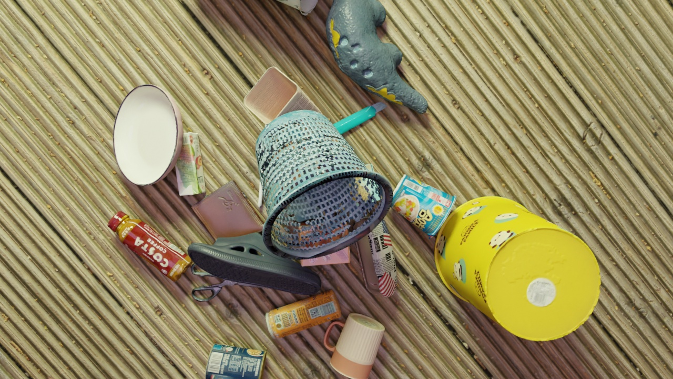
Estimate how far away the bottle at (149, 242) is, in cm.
96.4
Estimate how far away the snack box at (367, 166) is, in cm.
96.0
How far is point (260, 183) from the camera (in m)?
0.96
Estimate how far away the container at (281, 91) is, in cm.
90.6
